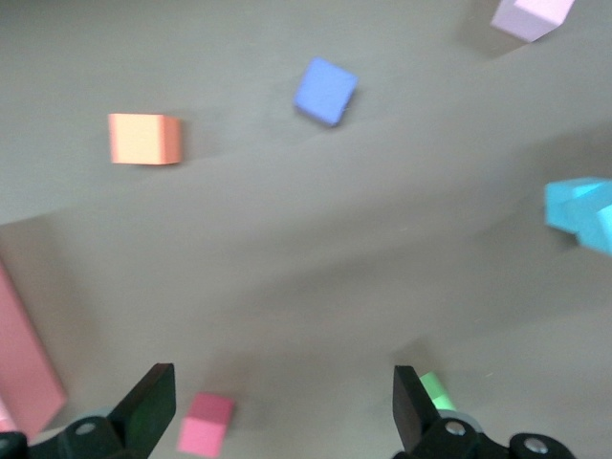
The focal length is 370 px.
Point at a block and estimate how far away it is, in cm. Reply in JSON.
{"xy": [326, 90], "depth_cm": 43.6}
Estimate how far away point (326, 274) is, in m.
0.55
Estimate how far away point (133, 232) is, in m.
0.54
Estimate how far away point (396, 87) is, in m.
0.49
